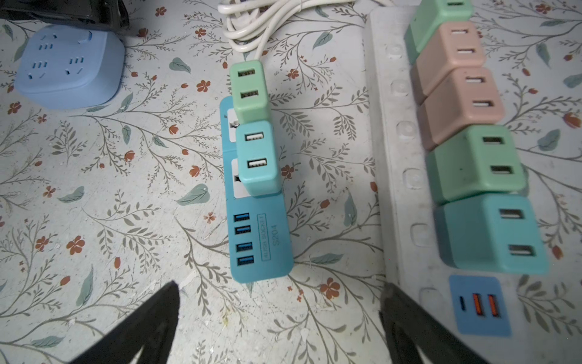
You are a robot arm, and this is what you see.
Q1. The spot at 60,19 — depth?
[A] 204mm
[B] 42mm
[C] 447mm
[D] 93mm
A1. [A] 204mm

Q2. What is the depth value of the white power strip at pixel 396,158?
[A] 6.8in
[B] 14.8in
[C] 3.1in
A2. [A] 6.8in

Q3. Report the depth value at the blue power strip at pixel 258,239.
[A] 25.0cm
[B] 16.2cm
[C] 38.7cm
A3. [B] 16.2cm

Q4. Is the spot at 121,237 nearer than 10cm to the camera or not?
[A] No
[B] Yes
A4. [A] No

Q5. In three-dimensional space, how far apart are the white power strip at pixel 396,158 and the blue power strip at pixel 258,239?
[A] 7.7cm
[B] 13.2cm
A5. [B] 13.2cm

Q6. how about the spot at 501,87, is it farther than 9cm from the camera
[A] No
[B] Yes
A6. [B] Yes

